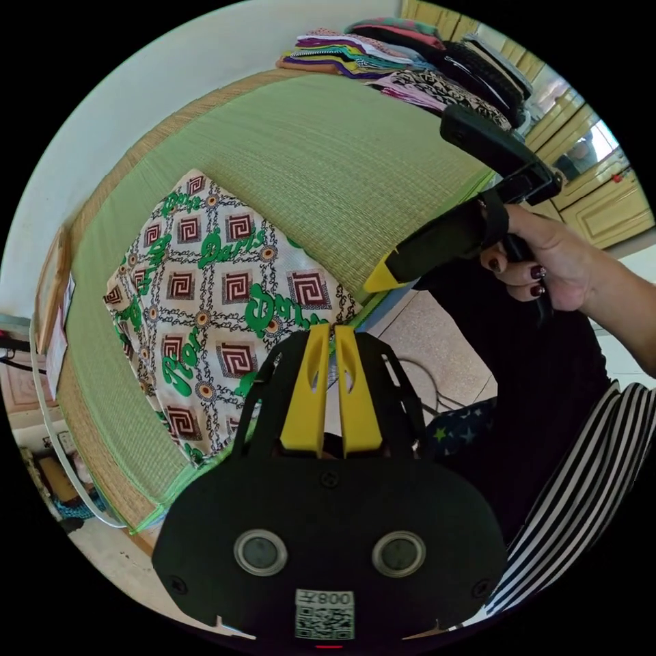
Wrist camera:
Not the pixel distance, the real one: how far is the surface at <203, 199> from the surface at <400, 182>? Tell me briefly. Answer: ~0.662 meters
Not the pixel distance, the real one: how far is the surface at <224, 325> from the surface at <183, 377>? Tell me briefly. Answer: ~0.183 meters
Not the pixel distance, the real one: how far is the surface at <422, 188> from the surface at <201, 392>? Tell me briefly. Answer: ~0.917 meters
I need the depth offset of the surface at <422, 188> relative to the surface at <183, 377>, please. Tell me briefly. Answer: It's 0.089 meters farther away.
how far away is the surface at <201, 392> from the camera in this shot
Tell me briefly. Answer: About 0.414 meters.
